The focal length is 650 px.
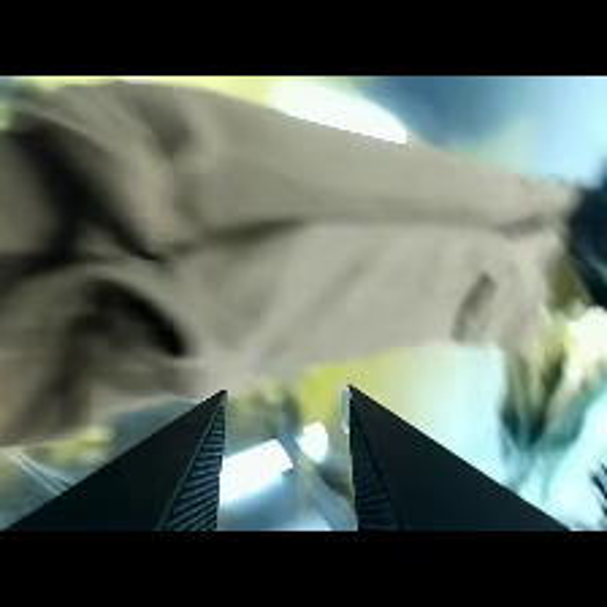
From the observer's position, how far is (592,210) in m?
0.932

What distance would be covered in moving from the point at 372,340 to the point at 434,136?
18.1cm

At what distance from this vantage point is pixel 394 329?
1.955ft

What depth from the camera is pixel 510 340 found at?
864 millimetres

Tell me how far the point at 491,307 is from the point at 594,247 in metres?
0.362

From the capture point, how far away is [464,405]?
80.8 cm

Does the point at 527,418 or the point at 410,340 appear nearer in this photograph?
the point at 410,340

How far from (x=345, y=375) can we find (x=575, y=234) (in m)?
0.542

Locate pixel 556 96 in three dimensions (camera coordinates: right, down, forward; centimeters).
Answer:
(29.5, -23.5, 70.1)

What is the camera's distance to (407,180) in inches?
20.81

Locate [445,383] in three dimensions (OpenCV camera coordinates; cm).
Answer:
(18.5, 7.9, 73.9)

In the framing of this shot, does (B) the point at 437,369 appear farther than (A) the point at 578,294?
No

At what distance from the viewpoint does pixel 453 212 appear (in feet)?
2.005

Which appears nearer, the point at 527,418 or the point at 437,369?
the point at 437,369

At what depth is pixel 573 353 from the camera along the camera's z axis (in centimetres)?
99.7

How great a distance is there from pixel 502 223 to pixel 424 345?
6.66 inches

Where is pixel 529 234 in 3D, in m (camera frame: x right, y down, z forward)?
(0.299, -0.096, 0.787)

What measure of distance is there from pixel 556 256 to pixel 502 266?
18.6cm

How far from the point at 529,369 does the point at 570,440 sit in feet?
0.517

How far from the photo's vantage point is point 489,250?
70.8cm

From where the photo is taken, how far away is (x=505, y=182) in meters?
0.680
